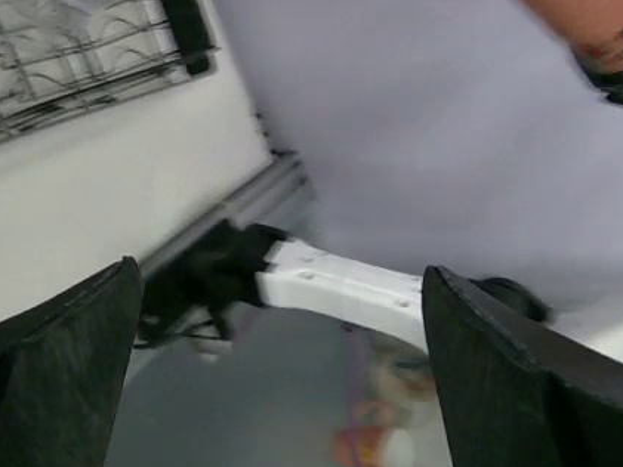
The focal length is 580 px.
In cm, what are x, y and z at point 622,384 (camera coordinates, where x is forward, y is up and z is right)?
(7.5, -1.9, 4.0)

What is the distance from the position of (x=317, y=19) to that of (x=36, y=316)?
74.0cm

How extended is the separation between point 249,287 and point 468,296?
0.524 m

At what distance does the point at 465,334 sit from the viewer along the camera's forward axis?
112 mm

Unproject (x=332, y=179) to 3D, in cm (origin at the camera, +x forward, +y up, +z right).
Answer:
(91.3, 8.5, 3.2)

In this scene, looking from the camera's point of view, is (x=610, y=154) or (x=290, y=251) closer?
(x=290, y=251)

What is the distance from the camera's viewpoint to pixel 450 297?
123mm

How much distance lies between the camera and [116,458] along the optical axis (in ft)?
2.035

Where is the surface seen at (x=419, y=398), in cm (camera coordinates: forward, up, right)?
(103.6, -29.0, 19.0)

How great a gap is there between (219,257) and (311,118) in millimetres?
294

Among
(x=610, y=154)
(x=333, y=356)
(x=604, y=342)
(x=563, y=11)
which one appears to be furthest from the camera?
(x=333, y=356)

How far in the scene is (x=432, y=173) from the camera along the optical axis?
0.824 metres

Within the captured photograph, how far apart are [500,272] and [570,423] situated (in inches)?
32.95

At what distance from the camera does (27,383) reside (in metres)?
0.091

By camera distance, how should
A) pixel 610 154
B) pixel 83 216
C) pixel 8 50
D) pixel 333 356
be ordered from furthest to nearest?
pixel 333 356, pixel 610 154, pixel 83 216, pixel 8 50

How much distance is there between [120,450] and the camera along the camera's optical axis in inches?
24.65

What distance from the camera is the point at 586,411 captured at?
64mm

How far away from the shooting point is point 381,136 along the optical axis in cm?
83.0

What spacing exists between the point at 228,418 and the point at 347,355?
0.953ft

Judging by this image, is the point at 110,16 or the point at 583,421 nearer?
the point at 583,421

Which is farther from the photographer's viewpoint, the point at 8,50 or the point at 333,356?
the point at 333,356

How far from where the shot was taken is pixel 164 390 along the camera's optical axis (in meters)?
0.679

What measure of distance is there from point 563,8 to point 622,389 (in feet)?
0.853
